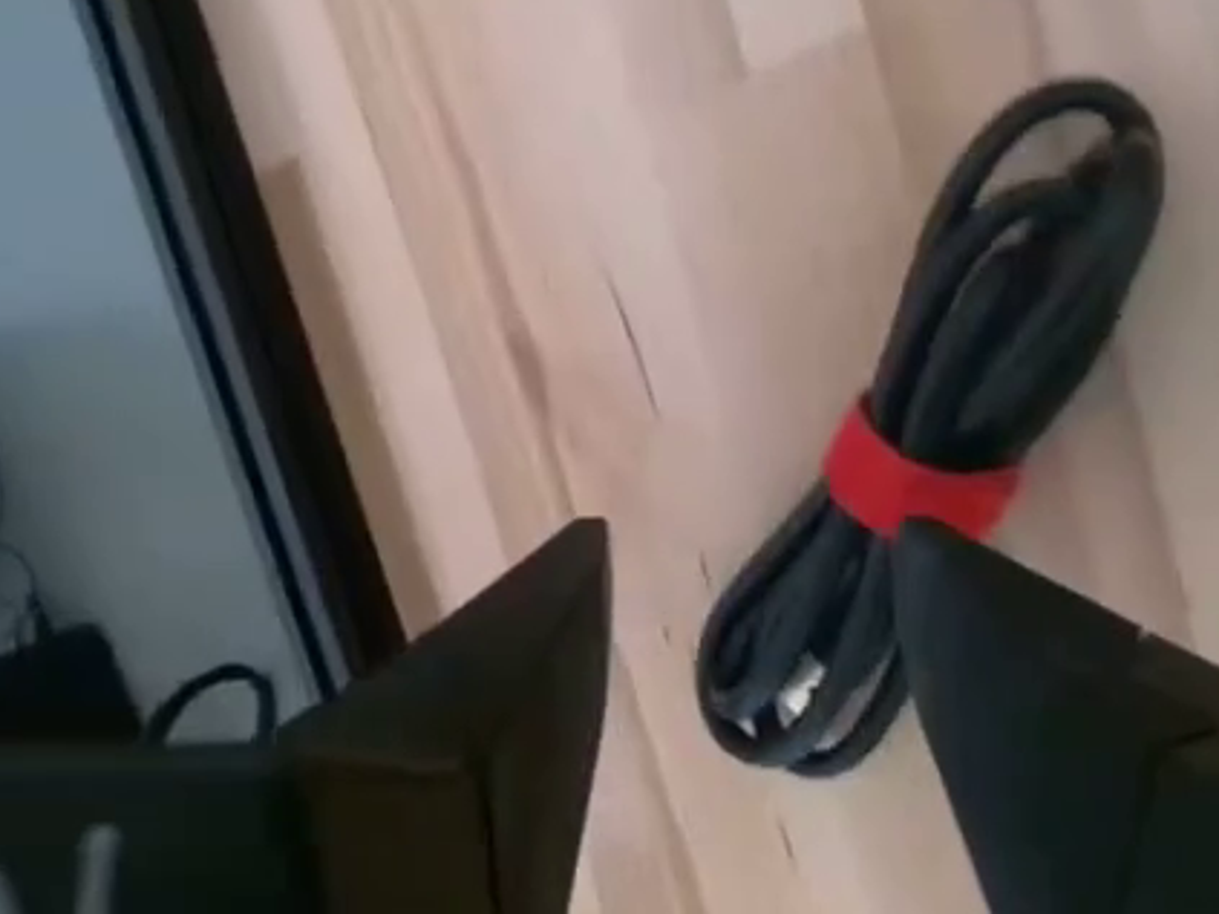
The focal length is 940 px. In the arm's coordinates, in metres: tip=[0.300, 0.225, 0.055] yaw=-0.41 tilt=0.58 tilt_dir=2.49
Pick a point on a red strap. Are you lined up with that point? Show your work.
Red strap: pixel (889, 491)
Where the gripper would land: (881, 483)
Gap right in the image ≈ 0.001 m
Gap up in the image ≈ -0.001 m
Image right, in the arm's axes = (cos(yaw), sin(yaw)) = (cos(-0.41), sin(-0.41)) = (0.917, -0.399)
Image up, in the arm's axes = (-sin(yaw), cos(yaw)) = (0.399, 0.917)
Move = gap right × image right + gap up × image up = 0.001 × (0.917, -0.399) + (-0.001) × (0.399, 0.917) = (0.001, -0.001) m
Goal = tip + move = (0.300, 0.225) + (0.001, -0.001) = (0.301, 0.224) m
Distance to move = √(0.001² + (-0.001)²) = 0.001 m
Lined up (within 0.02 m)? 0.001 < 0.02, so yes
